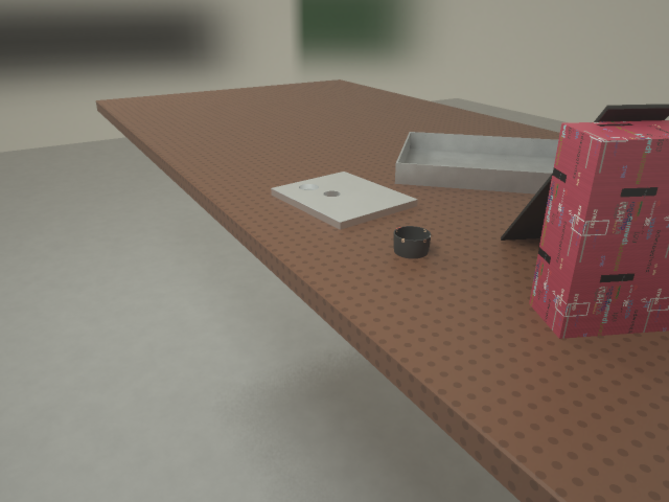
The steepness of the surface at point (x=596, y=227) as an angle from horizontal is 90°.
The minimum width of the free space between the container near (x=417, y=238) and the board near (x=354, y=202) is 80 mm.
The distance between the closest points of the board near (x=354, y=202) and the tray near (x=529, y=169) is 44 mm.
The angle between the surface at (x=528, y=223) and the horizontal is 50°.
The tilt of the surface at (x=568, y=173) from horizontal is 90°.
